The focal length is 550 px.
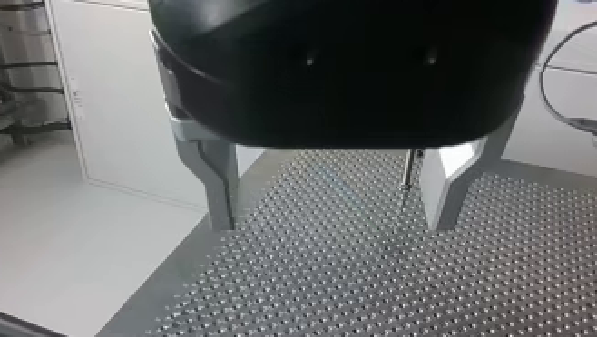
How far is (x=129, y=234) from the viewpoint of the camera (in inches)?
72.94

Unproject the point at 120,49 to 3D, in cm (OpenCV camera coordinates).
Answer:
(-56.6, -37.8, 176.9)

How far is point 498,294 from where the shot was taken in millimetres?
673

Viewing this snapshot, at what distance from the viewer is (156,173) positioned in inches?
77.24

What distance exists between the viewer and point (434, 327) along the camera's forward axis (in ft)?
2.044

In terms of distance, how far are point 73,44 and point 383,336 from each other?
5.233ft

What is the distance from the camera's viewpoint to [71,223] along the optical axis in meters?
1.900

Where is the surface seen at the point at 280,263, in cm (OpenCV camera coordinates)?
(-2.3, 12.3, 70.6)

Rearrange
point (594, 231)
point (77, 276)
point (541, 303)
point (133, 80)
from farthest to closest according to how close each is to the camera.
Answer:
point (133, 80)
point (77, 276)
point (594, 231)
point (541, 303)

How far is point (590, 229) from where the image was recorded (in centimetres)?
79.8

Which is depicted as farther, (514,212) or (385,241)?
(514,212)

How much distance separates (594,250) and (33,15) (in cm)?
198.1

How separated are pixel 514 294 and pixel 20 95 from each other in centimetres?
216.3

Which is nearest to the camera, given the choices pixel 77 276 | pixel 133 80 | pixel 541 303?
pixel 541 303

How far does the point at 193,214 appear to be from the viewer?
1.975m

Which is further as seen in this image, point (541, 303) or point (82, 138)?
point (82, 138)

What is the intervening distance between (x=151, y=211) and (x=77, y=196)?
0.309 metres

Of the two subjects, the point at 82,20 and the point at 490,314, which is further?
the point at 82,20

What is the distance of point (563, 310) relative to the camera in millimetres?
654

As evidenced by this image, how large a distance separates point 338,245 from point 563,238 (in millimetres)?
320

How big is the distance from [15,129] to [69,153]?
0.781 ft

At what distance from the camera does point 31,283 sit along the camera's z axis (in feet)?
5.377

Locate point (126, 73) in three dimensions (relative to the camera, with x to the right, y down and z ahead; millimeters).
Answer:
(-561, -310, 1807)
